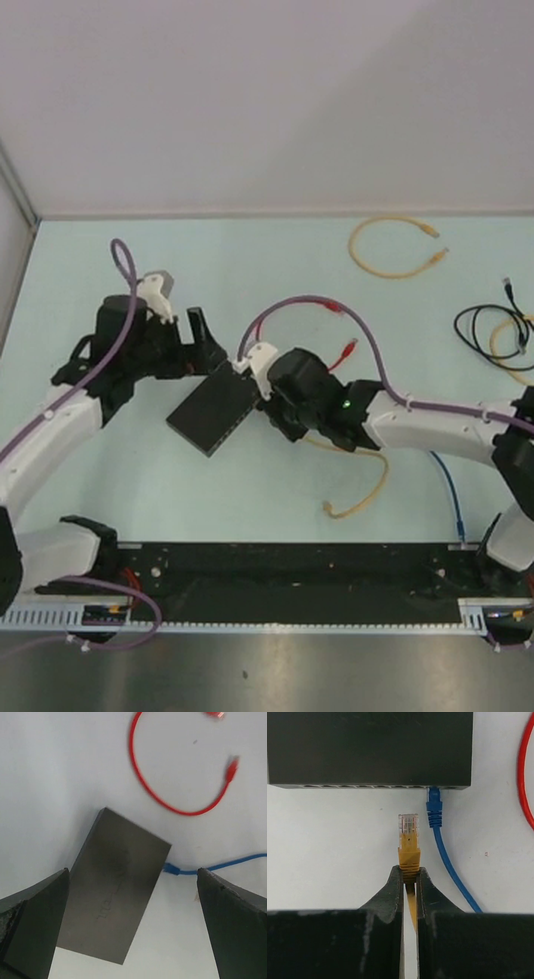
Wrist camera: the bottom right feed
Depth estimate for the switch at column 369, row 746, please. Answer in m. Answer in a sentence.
Measured from the camera, the switch at column 369, row 746 is 0.17m away.
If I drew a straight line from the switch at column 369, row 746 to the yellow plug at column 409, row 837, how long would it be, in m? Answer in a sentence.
The switch at column 369, row 746 and the yellow plug at column 409, row 837 are 0.09m apart.
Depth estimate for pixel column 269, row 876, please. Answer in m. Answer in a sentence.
The distance between the lens and pixel column 269, row 876 is 0.21m.
